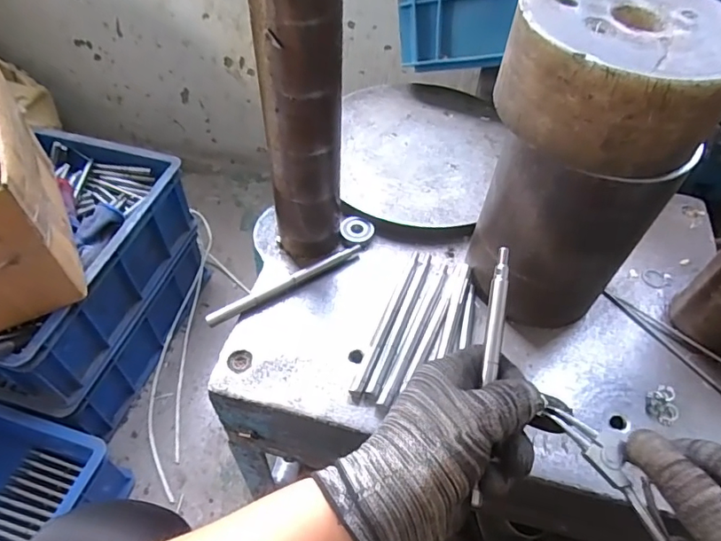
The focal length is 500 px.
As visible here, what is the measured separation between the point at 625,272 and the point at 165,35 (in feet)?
3.270

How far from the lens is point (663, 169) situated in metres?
0.325

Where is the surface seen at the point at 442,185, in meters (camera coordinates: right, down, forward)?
(0.091, -0.094, 0.552)

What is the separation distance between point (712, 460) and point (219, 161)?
3.891 ft

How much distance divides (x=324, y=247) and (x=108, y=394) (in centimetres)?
53.3

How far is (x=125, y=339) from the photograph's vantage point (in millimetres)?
786

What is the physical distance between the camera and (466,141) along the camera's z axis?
601 millimetres

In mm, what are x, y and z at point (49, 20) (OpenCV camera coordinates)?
(-667, -535, 1065)

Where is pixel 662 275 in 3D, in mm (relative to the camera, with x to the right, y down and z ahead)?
(312, 5, 511)

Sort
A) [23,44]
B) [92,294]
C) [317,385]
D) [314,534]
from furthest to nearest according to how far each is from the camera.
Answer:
[23,44] → [92,294] → [317,385] → [314,534]

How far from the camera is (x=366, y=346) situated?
1.439ft

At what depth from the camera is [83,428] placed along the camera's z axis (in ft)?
2.507

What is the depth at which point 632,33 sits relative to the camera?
30.2 centimetres

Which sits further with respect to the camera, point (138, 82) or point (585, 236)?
point (138, 82)

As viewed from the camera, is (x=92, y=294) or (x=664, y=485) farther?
(x=92, y=294)

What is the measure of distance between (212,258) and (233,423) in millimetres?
611

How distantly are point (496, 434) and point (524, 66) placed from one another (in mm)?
227

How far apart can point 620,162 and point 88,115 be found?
4.245 ft

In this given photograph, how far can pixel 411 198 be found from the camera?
1.770 ft

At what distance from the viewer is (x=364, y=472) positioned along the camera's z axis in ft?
0.886

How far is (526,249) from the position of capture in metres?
0.402

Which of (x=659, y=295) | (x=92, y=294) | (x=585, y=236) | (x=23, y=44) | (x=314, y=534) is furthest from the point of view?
(x=23, y=44)

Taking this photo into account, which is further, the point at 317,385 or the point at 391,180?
the point at 391,180
